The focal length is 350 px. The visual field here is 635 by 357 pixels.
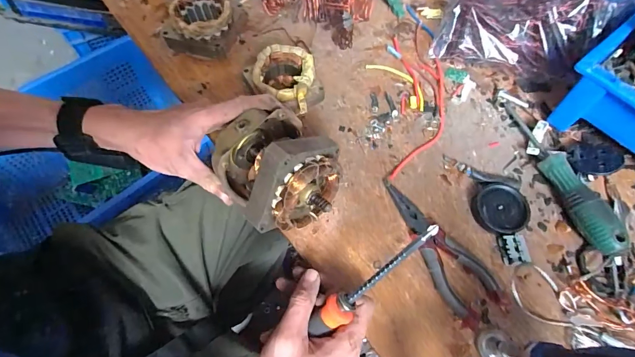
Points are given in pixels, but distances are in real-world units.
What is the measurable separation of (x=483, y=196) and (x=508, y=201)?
0.086 feet

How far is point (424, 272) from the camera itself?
34.7 cm

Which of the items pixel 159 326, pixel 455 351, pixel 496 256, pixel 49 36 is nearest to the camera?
pixel 455 351

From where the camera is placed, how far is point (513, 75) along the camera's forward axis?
0.445m

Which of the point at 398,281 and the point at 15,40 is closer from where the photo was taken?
the point at 398,281

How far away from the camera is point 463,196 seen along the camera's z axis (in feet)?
1.250

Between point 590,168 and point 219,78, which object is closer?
point 590,168

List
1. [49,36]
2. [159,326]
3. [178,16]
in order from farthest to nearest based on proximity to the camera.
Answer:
1. [49,36]
2. [159,326]
3. [178,16]

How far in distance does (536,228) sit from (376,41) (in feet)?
0.984

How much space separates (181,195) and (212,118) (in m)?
0.256

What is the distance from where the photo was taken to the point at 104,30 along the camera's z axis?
100.0cm

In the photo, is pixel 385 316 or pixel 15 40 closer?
pixel 385 316

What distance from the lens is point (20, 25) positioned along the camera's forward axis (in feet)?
5.022

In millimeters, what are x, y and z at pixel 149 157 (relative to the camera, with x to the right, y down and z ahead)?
(-165, -21, 346)

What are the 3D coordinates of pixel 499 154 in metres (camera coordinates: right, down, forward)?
(0.207, -0.028, 0.403)

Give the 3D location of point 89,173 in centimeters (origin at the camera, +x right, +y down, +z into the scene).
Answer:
(-66.6, -1.5, 103.2)

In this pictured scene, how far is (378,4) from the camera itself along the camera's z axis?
50.2cm

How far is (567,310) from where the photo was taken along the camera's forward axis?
0.332 m

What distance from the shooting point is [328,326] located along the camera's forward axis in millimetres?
290

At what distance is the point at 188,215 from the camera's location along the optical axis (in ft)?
1.722

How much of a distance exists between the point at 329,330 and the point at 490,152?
0.268 metres

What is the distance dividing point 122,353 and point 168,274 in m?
0.104

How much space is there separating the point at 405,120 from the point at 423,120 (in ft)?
0.066
